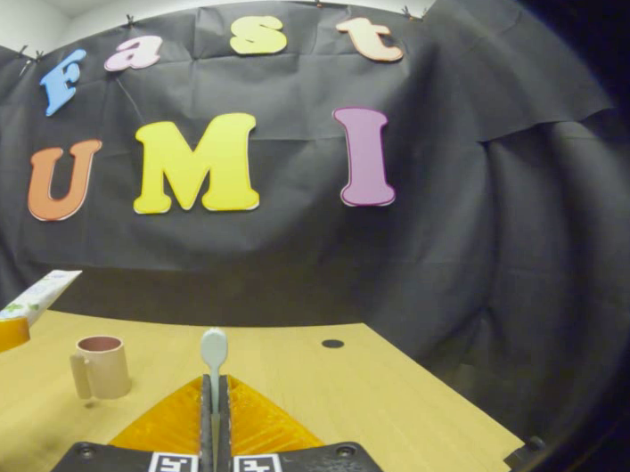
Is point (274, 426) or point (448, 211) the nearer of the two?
point (274, 426)

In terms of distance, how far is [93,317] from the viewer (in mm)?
586

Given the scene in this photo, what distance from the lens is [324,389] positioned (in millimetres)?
394

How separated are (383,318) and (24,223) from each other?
1193 mm

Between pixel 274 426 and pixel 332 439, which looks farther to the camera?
pixel 332 439

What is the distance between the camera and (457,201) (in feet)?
2.399

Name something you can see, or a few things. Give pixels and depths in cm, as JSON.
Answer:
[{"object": "pale toothbrush", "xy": [215, 348], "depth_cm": 12.8}, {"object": "handle", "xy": [84, 377], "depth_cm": 21.1}, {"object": "light wooden bench", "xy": [379, 403], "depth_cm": 35.2}]

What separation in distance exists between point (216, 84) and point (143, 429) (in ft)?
3.084

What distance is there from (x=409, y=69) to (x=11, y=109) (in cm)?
159.4

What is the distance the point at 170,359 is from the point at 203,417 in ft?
1.466

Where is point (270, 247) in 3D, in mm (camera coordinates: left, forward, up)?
(108, 693, -31)

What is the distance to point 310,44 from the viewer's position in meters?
0.772

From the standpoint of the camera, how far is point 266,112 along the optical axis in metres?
0.730

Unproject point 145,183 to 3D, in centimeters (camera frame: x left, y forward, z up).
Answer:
(45.4, 67.3, 17.3)

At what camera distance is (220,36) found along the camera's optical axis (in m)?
0.745

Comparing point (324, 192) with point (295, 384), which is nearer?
point (295, 384)

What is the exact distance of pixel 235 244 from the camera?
26.89 inches

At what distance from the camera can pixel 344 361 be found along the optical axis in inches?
20.03
